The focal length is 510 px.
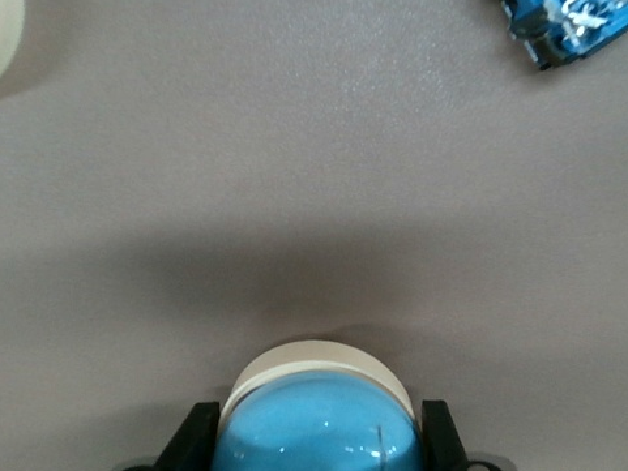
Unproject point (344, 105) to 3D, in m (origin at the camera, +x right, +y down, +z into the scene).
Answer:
(0.010, -0.040, 0.157)

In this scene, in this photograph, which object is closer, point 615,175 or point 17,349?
point 615,175

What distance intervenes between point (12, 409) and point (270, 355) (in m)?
0.10

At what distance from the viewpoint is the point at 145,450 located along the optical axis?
0.18 meters

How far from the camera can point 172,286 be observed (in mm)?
169

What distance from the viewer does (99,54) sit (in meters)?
0.16

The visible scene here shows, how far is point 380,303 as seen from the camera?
0.17 m

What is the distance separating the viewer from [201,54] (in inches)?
6.17

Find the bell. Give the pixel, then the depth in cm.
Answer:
(320, 452), 12.3 cm

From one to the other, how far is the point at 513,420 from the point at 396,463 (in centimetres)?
6.7

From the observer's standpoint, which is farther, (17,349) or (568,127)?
(17,349)

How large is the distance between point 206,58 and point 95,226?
0.210 feet

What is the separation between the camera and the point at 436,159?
0.16 metres

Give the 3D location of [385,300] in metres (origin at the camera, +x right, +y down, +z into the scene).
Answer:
(0.024, 0.022, 0.166)

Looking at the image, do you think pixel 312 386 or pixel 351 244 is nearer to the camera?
pixel 312 386

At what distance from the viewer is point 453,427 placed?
0.13 metres

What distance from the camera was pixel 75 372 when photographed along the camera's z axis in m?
0.18

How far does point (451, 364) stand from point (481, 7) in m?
0.12
